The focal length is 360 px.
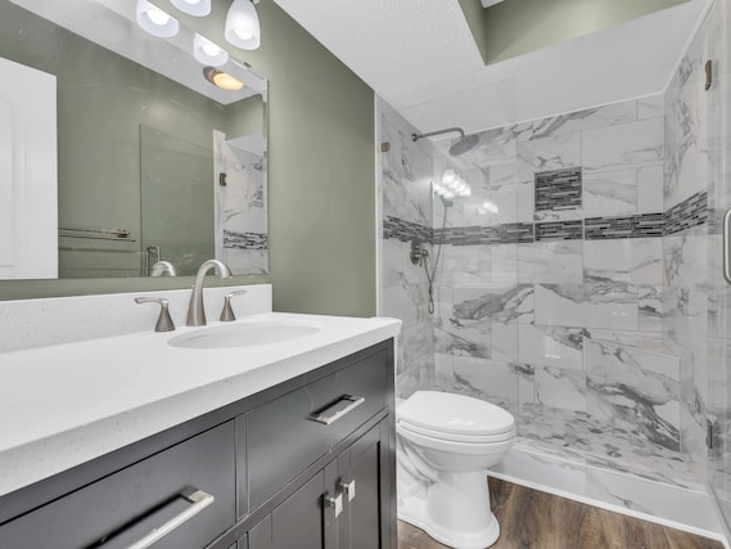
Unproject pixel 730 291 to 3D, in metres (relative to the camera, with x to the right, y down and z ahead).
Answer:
(1.41, 0.06, 1.44)

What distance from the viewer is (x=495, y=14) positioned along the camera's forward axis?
1904 millimetres

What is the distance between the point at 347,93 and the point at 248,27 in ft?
2.44

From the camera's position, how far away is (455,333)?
2856mm

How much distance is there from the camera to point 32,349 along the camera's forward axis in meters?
0.79

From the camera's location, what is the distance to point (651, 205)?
2361 mm

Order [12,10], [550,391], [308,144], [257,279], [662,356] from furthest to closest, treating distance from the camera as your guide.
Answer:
[550,391]
[662,356]
[308,144]
[257,279]
[12,10]

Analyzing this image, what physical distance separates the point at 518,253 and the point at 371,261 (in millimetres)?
1229

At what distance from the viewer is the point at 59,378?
0.57 metres

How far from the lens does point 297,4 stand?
1476 mm

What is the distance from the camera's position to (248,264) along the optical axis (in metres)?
1.38

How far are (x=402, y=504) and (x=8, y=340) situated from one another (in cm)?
170

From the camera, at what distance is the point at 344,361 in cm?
89

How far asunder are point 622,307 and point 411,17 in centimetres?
216

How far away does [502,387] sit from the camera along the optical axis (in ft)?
8.88

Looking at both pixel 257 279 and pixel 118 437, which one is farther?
pixel 257 279

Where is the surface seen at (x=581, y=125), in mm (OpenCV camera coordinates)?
(1486, -1027, 2548)

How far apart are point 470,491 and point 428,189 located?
1.91 m

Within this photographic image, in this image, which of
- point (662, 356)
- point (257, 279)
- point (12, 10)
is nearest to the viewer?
point (12, 10)

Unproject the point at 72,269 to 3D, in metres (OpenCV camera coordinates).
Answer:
(-0.74, -0.01, 0.89)

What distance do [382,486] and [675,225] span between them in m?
2.23

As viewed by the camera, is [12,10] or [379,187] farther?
[379,187]

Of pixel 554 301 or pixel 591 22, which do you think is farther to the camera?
pixel 554 301
